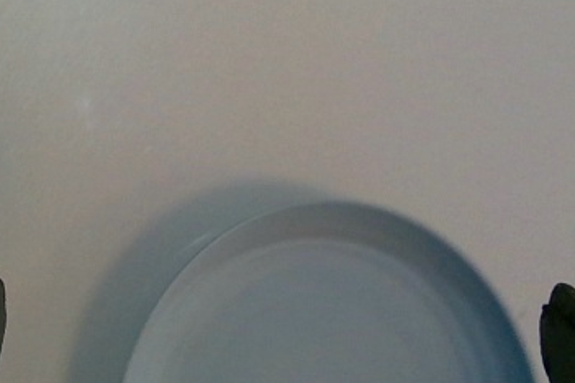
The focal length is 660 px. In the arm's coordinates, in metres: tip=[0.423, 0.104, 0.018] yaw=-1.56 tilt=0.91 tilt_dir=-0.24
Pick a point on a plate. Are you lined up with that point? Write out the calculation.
Plate: pixel (326, 382)
Going straight down, the gripper lands at: (84, 360)
Gap right in the image ~ 0.110 m
Gap up in the image ~ -0.007 m
Image right, in the arm's axes = (cos(yaw), sin(yaw)) = (cos(-1.56), sin(-1.56)) = (0.011, -1.000)
Image up, in the arm's axes = (-sin(yaw), cos(yaw)) = (1.000, 0.011)
Move = gap right * image right + gap up * image up = 0.110 * (0.011, -1.000) + (-0.007) * (1.000, 0.011) = (-0.006, -0.110) m
Target = tip + move = (0.423, 0.104) + (-0.006, -0.110) = (0.417, -0.006) m
Length of the move = sqrt((-0.006)**2 + (-0.110)**2) = 0.110 m
Lined up (within 0.02 m)? 0.110 >= 0.02, so no
